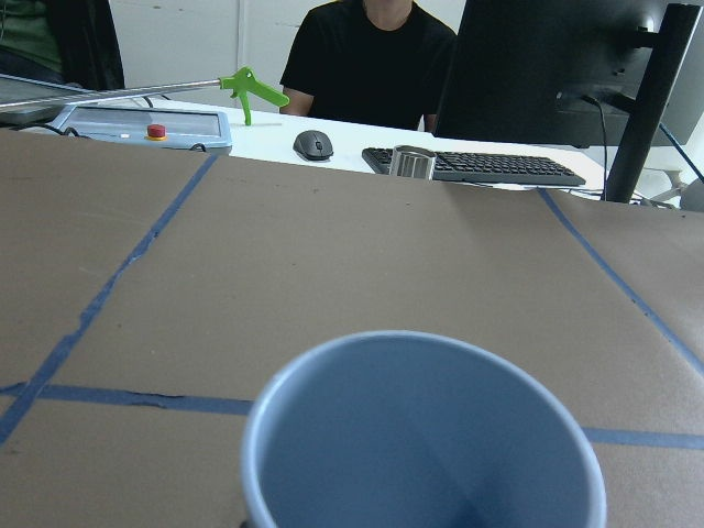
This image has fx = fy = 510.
**Question:** Say whether the spot at x=105, y=506 sits closer to the lens than the spot at x=531, y=420 does.
Options: No | Yes
**Answer:** No

**Question:** Can you tell how far the spot at x=366, y=112 is from the camera?
Options: 93 centimeters | 144 centimeters
**Answer:** 144 centimeters

**Question:** quick check: the spot at x=325, y=44 or the spot at x=356, y=193 closer to cam?
Options: the spot at x=356, y=193 | the spot at x=325, y=44
**Answer:** the spot at x=356, y=193

